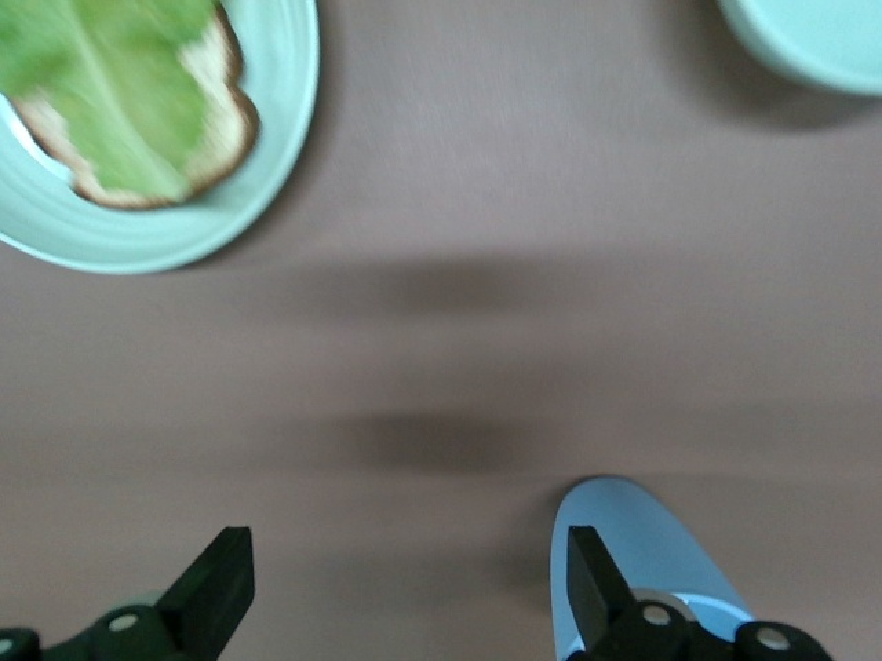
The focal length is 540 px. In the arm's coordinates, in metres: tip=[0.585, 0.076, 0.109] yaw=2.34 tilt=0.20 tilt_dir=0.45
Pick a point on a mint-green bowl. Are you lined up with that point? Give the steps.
Mint-green bowl: pixel (819, 42)
Where the gripper would land: (439, 394)
Error right in the image ≈ 0.159 m
Error up in the image ≈ 0.157 m
Image right, in the arm's axes = (cos(yaw), sin(yaw)) = (cos(2.34), sin(2.34)) = (-0.696, 0.718)
Image up, in the arm's axes = (-sin(yaw), cos(yaw)) = (-0.718, -0.696)
Move = error right × image right + error up × image up = 0.159 × (-0.696, 0.718) + 0.157 × (-0.718, -0.696) = (-0.223, 0.005) m
New position = tip + move = (0.585, 0.076) + (-0.223, 0.005) = (0.362, 0.081) m
Length of the move = √((-0.223)² + 0.005²) = 0.223 m
Lined up (within 0.02 m)? 0.223 ≥ 0.02, so no
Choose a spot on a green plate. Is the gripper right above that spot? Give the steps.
Green plate: pixel (50, 223)
Where the gripper would land: (439, 394)
Error right in the image ≈ -0.180 m
Error up in the image ≈ 0.091 m
Image right, in the arm's axes = (cos(yaw), sin(yaw)) = (cos(2.34), sin(2.34)) = (-0.696, 0.718)
Image up, in the arm's axes = (-sin(yaw), cos(yaw)) = (-0.718, -0.696)
Move = error right × image right + error up × image up = -0.180 × (-0.696, 0.718) + 0.091 × (-0.718, -0.696) = (0.060, -0.193) m
New position = tip + move = (0.585, 0.076) + (0.060, -0.193) = (0.645, -0.117) m
Length of the move = √(0.060² + (-0.193)²) = 0.202 m
Lined up (within 0.02 m)? 0.202 ≥ 0.02, so no
